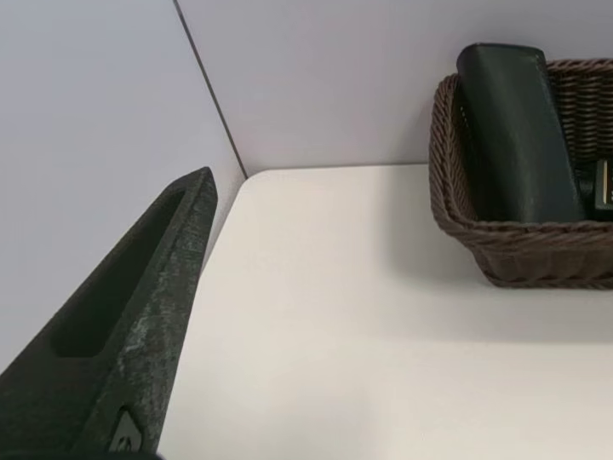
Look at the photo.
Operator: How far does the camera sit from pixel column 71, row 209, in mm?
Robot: 380 mm.
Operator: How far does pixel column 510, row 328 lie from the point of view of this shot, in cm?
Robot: 40.0 cm.
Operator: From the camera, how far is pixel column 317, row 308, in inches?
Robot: 18.1 in.
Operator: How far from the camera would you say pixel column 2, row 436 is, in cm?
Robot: 6.8 cm.
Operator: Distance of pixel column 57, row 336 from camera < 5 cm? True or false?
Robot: False.
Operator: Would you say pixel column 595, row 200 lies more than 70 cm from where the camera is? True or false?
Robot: False.
